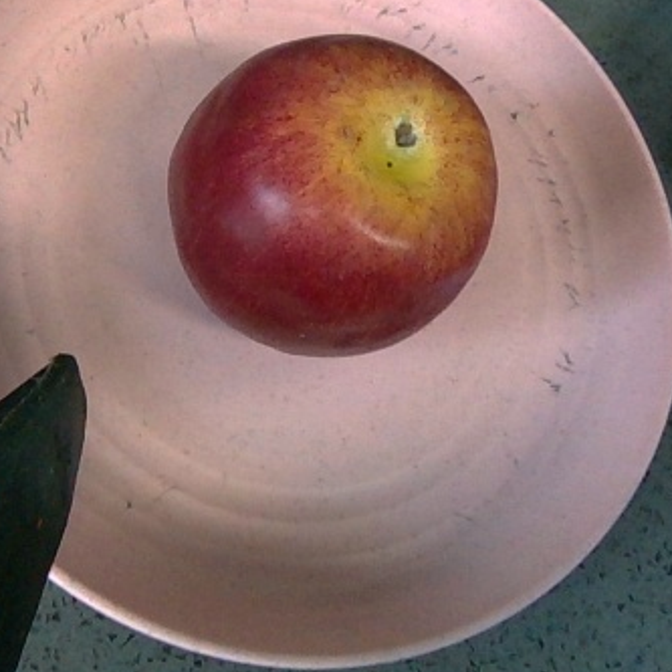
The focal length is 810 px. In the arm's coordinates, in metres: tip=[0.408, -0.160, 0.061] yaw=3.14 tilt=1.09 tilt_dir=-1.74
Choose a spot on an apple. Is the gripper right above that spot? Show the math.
Apple: at (336, 180)
Spot straight below the gripper: (211, 537)
Error right in the picture ≈ 0.006 m
Error up in the picture ≈ 0.060 m
Picture right, in the arm's axes = (cos(yaw), sin(yaw)) = (cos(3.14), sin(3.14)) = (-1.000, 0.002)
Picture up, in the arm's axes = (-sin(yaw), cos(yaw)) = (-0.002, -1.000)
Move = error right × picture right + error up × picture up = 0.006 × (-1.000, 0.002) + 0.060 × (-0.002, -1.000) = (-0.006, -0.060) m
Goal = tip + move = (0.408, -0.160) + (-0.006, -0.060) = (0.402, -0.220) m
Distance to move = √((-0.006)² + (-0.060)²) = 0.060 m
Lined up (within 0.02 m)? 0.060 ≥ 0.02, so no
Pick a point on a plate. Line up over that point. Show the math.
Plate: at (281, 511)
Spot straight below the gripper: (211, 537)
Error right in the picture ≈ 0.018 m
Error up in the picture ≈ 0.008 m
Picture right, in the arm's axes = (cos(yaw), sin(yaw)) = (cos(3.14), sin(3.14)) = (-1.000, 0.002)
Picture up, in the arm's axes = (-sin(yaw), cos(yaw)) = (-0.002, -1.000)
Move = error right × picture right + error up × picture up = 0.018 × (-1.000, 0.002) + 0.008 × (-0.002, -1.000) = (-0.018, -0.008) m
Goal = tip + move = (0.408, -0.160) + (-0.018, -0.008) = (0.390, -0.168) m
Distance to move = √((-0.018)² + (-0.008)²) = 0.01970 m
Lined up already (within 0.02 m)? 0.01970 < 0.02, so yes
